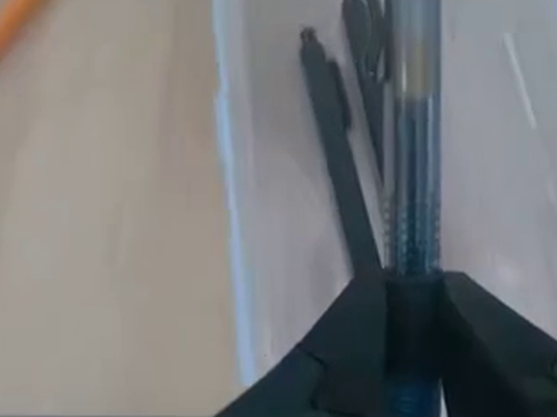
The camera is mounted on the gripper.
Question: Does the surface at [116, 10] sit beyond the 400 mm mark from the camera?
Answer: no

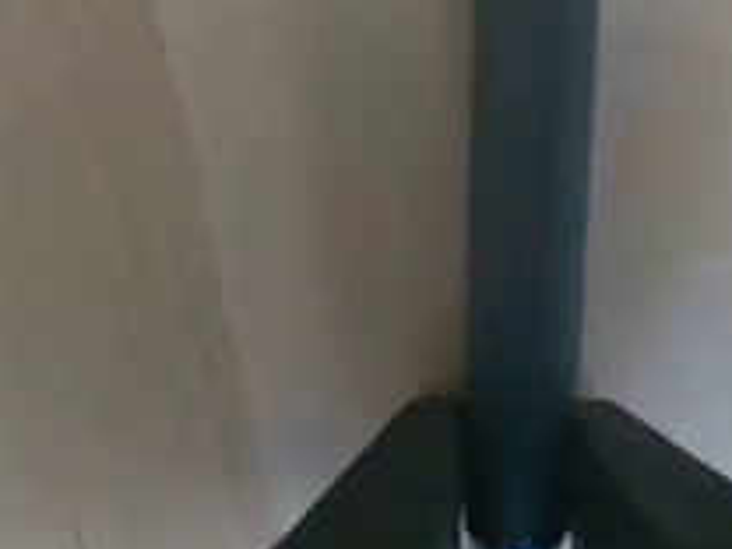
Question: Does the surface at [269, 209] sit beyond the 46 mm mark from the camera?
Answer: yes

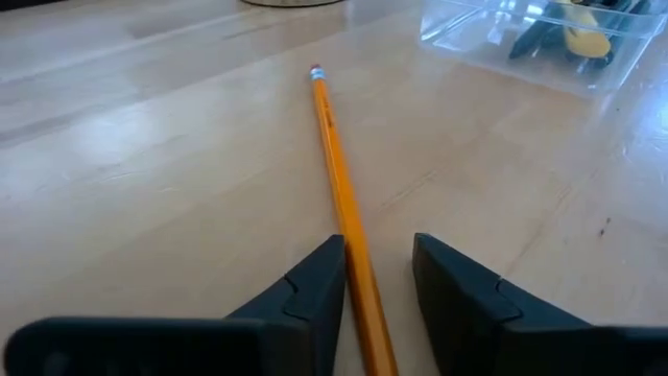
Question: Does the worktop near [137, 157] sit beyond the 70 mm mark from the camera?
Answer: yes

